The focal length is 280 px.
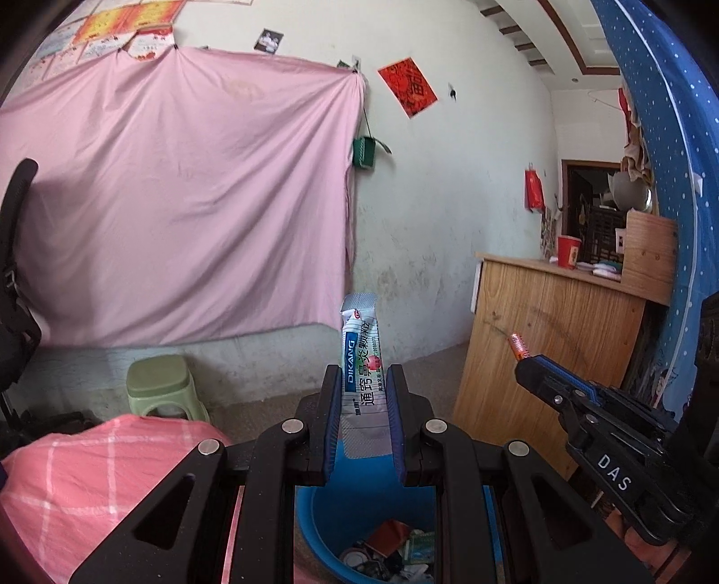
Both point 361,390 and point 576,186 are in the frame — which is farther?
point 576,186

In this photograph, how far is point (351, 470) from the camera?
34.1cm

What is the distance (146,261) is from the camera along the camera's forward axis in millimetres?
703

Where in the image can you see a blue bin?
(324,530)

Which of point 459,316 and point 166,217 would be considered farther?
point 459,316

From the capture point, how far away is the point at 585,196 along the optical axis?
272.4 cm

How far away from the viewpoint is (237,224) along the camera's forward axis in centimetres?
85.2

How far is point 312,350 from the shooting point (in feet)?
3.97

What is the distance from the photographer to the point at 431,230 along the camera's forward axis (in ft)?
4.75

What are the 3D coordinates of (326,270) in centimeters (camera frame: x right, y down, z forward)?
(-13.6, -13.1, 108.3)

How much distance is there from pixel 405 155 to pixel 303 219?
65.7cm

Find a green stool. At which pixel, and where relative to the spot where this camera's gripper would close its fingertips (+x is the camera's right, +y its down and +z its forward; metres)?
(162, 387), offset (-0.593, 0.214, 0.509)

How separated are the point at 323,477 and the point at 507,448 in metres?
0.05

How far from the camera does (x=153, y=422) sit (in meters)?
0.25

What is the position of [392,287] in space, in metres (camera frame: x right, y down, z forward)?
(0.158, -0.083, 1.384)

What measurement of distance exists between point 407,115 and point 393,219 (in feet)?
1.94

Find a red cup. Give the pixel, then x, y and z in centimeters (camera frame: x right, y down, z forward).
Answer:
[568,251], at (52.5, -13.3, 54.5)

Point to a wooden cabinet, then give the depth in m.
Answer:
(554,322), 0.459 m

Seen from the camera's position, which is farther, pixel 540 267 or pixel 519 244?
pixel 519 244

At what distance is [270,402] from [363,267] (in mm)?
738

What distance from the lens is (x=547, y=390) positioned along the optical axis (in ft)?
0.39

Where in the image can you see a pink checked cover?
[90,476]
